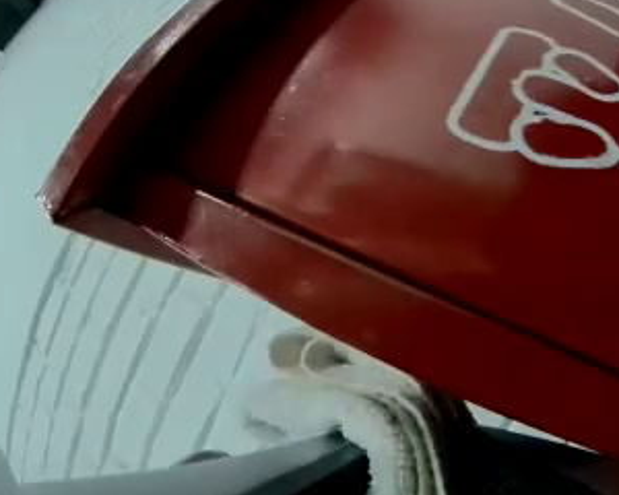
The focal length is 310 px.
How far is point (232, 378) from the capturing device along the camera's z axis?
0.319 m

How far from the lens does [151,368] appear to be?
35.9cm

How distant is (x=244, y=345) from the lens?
323 millimetres

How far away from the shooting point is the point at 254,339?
1.052 feet

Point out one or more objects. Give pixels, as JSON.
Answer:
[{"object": "fire extinguisher box", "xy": [599, 192]}]

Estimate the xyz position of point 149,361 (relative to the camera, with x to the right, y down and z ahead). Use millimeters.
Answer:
(-192, 126, 362)

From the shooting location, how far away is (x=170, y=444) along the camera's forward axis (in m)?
0.327

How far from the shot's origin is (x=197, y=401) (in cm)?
32.8

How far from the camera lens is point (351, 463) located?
0.079 m

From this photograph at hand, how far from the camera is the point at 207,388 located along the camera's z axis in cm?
32.7

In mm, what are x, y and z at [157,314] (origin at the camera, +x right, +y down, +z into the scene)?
(-179, 74, 374)
